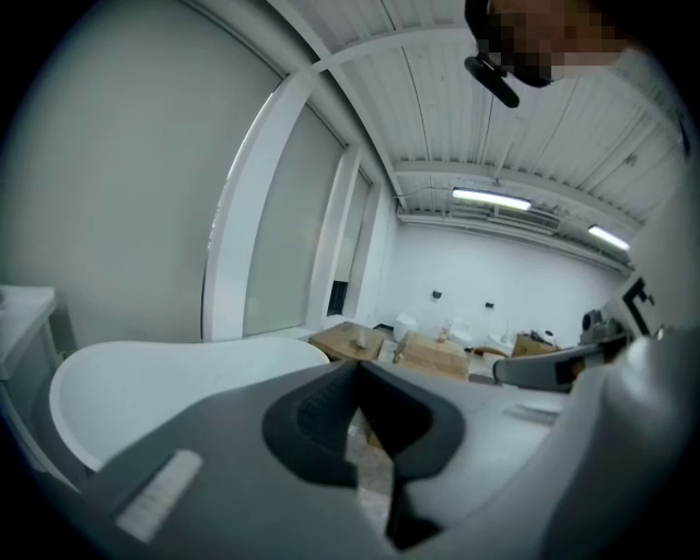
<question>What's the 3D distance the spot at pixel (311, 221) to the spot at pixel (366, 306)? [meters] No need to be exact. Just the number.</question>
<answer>1.9</answer>
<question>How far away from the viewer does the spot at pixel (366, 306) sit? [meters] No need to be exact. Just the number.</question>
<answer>3.0</answer>
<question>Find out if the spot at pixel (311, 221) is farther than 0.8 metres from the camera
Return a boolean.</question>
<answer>true</answer>
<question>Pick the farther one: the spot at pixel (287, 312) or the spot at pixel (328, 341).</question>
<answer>spot at pixel (287, 312)</answer>
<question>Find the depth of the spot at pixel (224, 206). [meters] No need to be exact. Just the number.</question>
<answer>0.8</answer>
